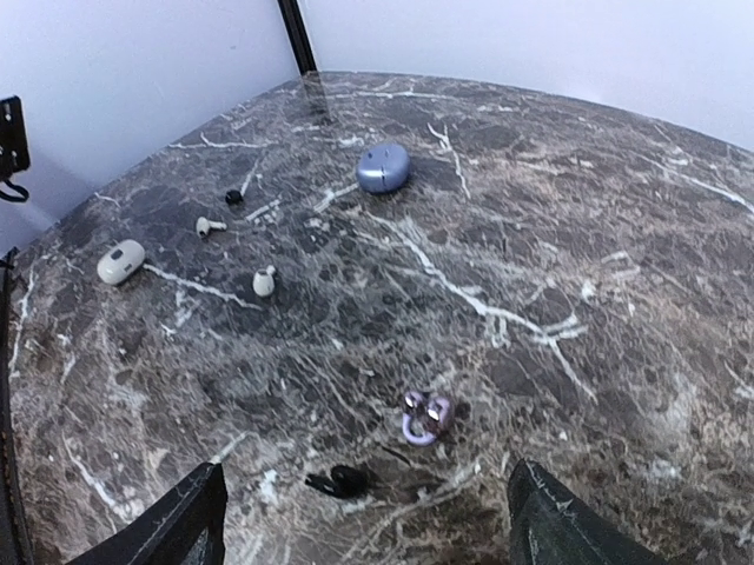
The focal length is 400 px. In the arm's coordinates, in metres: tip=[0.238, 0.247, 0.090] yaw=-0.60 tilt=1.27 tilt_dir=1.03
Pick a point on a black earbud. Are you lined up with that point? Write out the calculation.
Black earbud: pixel (337, 480)
Going straight down, the gripper lands at: (406, 543)
Error right in the image ~ -0.029 m
Error up in the image ~ 0.031 m
Image right, in the arm's axes = (cos(yaw), sin(yaw)) = (cos(-0.60), sin(-0.60)) = (0.825, -0.565)
Image up, in the arm's axes = (-sin(yaw), cos(yaw)) = (0.565, 0.825)
Move = error right * image right + error up * image up = -0.029 * (0.825, -0.565) + 0.031 * (0.565, 0.825) = (-0.006, 0.042) m
New position = tip + move = (0.238, 0.247) + (-0.006, 0.042) = (0.232, 0.289) m
Distance to move = sqrt((-0.006)**2 + 0.042**2) = 0.042 m
Lined up (within 0.02 m)? 0.042 >= 0.02, so no
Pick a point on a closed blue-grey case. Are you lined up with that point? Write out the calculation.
Closed blue-grey case: pixel (384, 167)
Going straight down, the gripper lands at: (406, 543)
Error right in the image ~ 0.006 m, ignoring height (the point only appears left of the landing spot because of the viewpoint)
Error up in the image ~ 0.279 m
Image right, in the arm's axes = (cos(yaw), sin(yaw)) = (cos(-0.60), sin(-0.60)) = (0.825, -0.565)
Image up, in the arm's axes = (-sin(yaw), cos(yaw)) = (0.565, 0.825)
Move = error right * image right + error up * image up = 0.006 * (0.825, -0.565) + 0.279 * (0.565, 0.825) = (0.163, 0.227) m
New position = tip + move = (0.238, 0.247) + (0.163, 0.227) = (0.401, 0.474) m
Distance to move = sqrt(0.163**2 + 0.227**2) = 0.279 m
Lined up (within 0.02 m)? 0.279 >= 0.02, so no
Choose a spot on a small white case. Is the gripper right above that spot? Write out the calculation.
Small white case: pixel (121, 261)
Going straight down, the gripper lands at: (406, 543)
Error right in the image ~ -0.254 m
Error up in the image ~ 0.232 m
Image right, in the arm's axes = (cos(yaw), sin(yaw)) = (cos(-0.60), sin(-0.60)) = (0.825, -0.565)
Image up, in the arm's axes = (-sin(yaw), cos(yaw)) = (0.565, 0.825)
Move = error right * image right + error up * image up = -0.254 * (0.825, -0.565) + 0.232 * (0.565, 0.825) = (-0.078, 0.335) m
New position = tip + move = (0.238, 0.247) + (-0.078, 0.335) = (0.160, 0.582) m
Distance to move = sqrt((-0.078)**2 + 0.335**2) = 0.344 m
Lined up (within 0.02 m)? 0.344 >= 0.02, so no
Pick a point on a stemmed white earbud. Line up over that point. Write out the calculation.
Stemmed white earbud: pixel (210, 225)
Going straight down, the gripper lands at: (406, 543)
Error right in the image ~ -0.172 m
Error up in the image ~ 0.281 m
Image right, in the arm's axes = (cos(yaw), sin(yaw)) = (cos(-0.60), sin(-0.60)) = (0.825, -0.565)
Image up, in the arm's axes = (-sin(yaw), cos(yaw)) = (0.565, 0.825)
Move = error right * image right + error up * image up = -0.172 * (0.825, -0.565) + 0.281 * (0.565, 0.825) = (0.017, 0.329) m
New position = tip + move = (0.238, 0.247) + (0.017, 0.329) = (0.255, 0.576) m
Distance to move = sqrt(0.017**2 + 0.329**2) = 0.329 m
Lined up already (within 0.02 m)? 0.329 >= 0.02, so no
